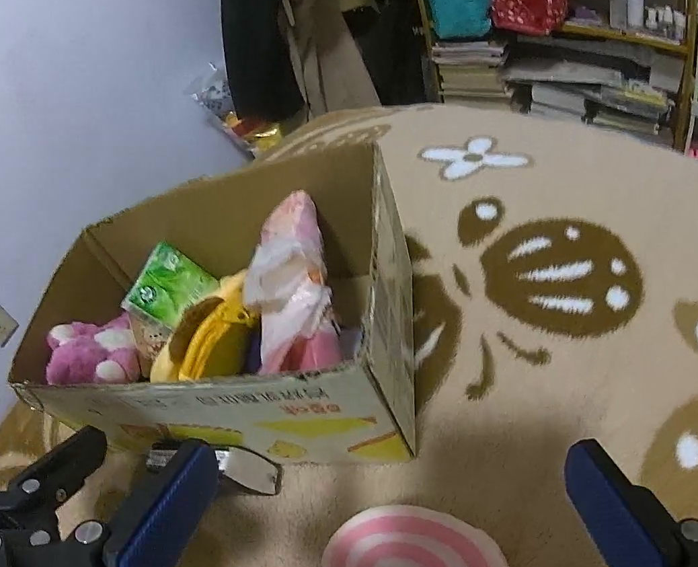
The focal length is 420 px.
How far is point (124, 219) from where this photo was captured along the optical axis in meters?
0.28

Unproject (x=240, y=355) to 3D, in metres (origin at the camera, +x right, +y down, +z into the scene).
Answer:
(-0.066, 0.042, 0.242)

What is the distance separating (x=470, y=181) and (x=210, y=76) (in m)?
1.04

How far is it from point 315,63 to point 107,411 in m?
1.09

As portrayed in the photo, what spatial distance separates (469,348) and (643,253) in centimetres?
16.0

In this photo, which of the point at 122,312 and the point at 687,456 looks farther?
the point at 122,312

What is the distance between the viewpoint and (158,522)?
0.07 metres

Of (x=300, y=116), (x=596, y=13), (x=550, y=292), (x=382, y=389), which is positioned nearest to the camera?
(x=382, y=389)

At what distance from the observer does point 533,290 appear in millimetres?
264

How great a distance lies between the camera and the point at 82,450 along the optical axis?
13.3cm

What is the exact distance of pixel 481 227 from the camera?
1.032 ft

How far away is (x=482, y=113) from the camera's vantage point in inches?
18.92

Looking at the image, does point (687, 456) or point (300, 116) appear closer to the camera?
point (687, 456)

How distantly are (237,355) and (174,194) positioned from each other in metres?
0.12

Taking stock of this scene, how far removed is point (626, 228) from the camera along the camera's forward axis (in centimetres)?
27.7

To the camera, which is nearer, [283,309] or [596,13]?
[283,309]

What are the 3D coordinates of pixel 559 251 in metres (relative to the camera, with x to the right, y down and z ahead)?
(0.154, -0.026, 0.278)

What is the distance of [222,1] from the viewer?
2.966 feet

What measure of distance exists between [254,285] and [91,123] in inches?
41.92

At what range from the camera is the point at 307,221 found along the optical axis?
0.23 metres

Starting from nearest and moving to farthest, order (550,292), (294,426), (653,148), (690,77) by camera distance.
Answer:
(294,426) → (550,292) → (653,148) → (690,77)

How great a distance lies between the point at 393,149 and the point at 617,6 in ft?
2.76

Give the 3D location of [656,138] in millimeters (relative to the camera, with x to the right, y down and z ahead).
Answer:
(790, -411, 824)
